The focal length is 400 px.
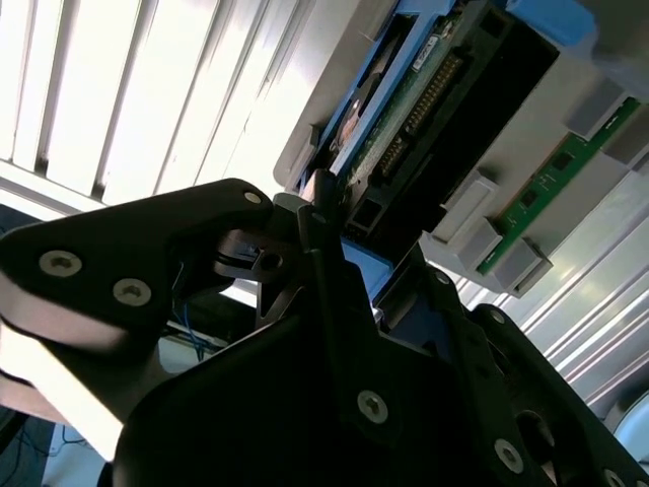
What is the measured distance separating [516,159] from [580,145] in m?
0.036

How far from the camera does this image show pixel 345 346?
74mm

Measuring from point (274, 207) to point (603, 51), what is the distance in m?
0.105

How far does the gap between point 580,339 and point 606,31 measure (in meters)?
0.311

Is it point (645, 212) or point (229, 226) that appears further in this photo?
point (645, 212)

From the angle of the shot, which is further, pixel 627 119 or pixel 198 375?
pixel 627 119

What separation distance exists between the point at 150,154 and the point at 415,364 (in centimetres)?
24.7

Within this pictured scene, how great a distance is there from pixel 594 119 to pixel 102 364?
0.271m

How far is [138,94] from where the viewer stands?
25.2 centimetres

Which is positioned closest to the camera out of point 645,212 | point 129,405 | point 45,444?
point 129,405

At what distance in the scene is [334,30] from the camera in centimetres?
23.1

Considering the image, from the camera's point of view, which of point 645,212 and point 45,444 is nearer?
point 645,212

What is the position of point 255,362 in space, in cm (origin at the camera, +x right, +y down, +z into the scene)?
(-1.2, 2.2, 7.2)

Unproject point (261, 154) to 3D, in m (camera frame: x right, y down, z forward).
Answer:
(-0.042, -0.058, 0.270)

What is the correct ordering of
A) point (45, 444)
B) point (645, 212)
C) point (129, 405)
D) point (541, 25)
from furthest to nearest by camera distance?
point (45, 444), point (645, 212), point (541, 25), point (129, 405)

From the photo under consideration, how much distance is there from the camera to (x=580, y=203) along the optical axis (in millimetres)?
279

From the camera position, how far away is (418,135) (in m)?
0.108

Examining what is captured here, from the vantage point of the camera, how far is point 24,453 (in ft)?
5.401

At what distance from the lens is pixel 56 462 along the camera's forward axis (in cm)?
164.0

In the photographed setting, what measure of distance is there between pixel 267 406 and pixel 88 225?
4.9cm

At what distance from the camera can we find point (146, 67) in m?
0.244

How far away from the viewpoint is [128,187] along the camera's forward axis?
285 mm

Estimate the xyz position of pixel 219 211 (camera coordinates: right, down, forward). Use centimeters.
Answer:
(-2.6, -0.7, 9.8)
